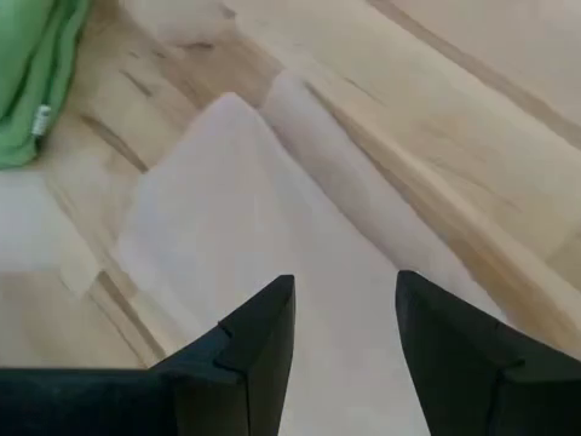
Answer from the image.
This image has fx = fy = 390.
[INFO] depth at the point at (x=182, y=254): 23.8 centimeters.
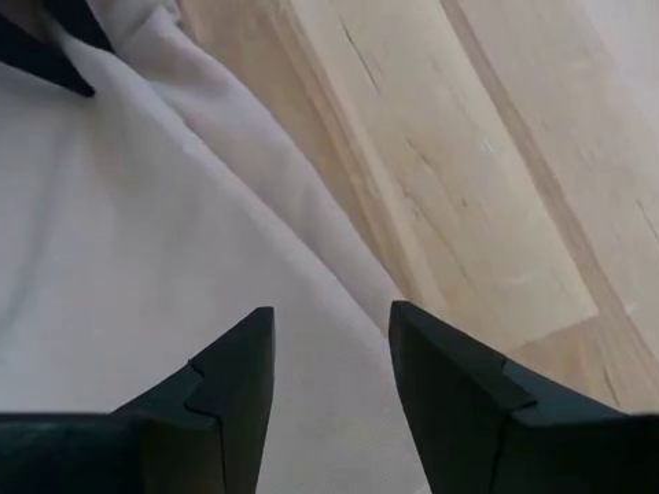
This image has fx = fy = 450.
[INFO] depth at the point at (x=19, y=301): 15.2 centimeters.
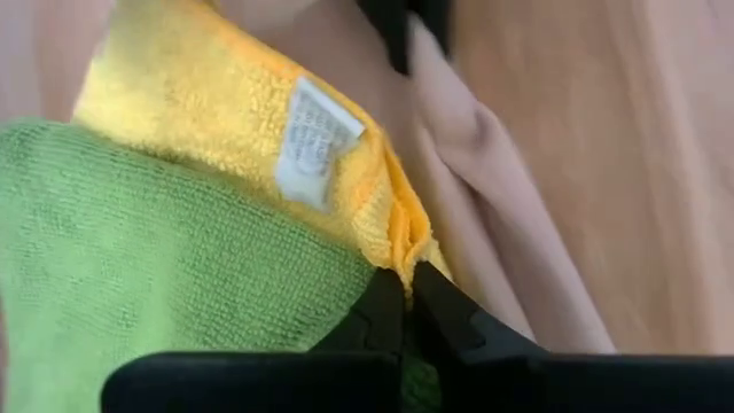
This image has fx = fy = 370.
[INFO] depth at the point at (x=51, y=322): 14.2 centimeters.
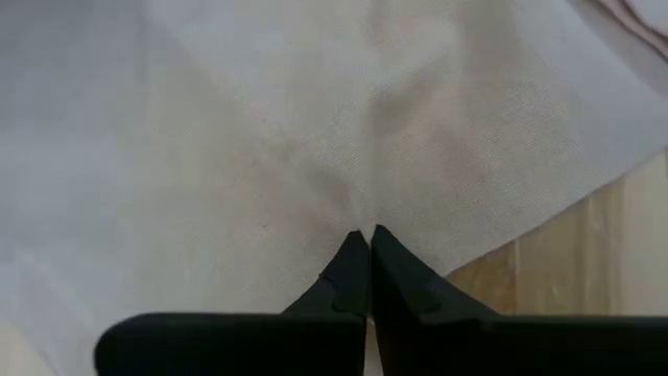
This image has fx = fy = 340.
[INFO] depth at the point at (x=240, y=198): 10.8 centimeters.
